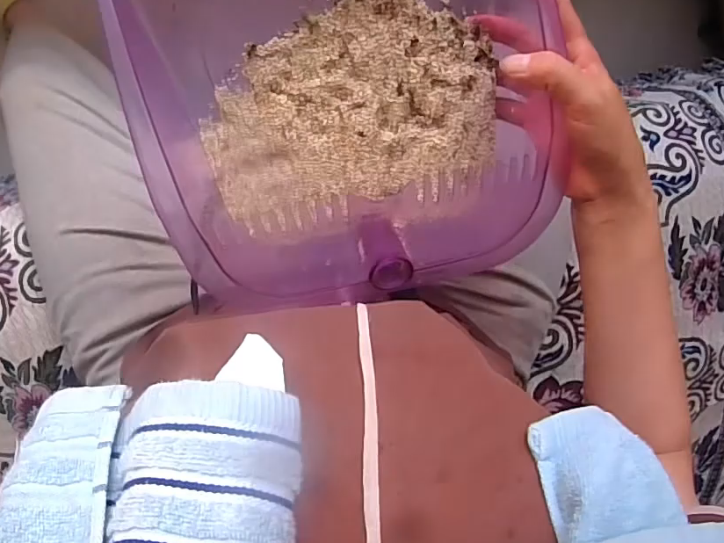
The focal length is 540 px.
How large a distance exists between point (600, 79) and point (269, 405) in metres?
0.235

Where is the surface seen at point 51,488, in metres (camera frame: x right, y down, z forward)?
(-0.111, 0.085, 0.166)

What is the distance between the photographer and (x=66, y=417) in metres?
0.199

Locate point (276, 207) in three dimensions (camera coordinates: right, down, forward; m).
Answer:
(-0.053, -0.040, 0.332)

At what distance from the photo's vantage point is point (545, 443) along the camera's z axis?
0.208 m

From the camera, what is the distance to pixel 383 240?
346 millimetres

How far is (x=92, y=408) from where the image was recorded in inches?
8.05

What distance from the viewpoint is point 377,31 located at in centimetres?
31.0

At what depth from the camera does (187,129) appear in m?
0.321

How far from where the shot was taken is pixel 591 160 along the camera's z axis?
27.5cm

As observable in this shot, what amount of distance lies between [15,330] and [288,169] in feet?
1.217

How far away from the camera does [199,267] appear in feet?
0.968

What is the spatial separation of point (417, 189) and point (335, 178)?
5.4cm

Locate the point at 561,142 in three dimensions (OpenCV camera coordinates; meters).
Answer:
(0.115, -0.069, 0.286)

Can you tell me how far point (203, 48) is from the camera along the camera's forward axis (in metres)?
0.300
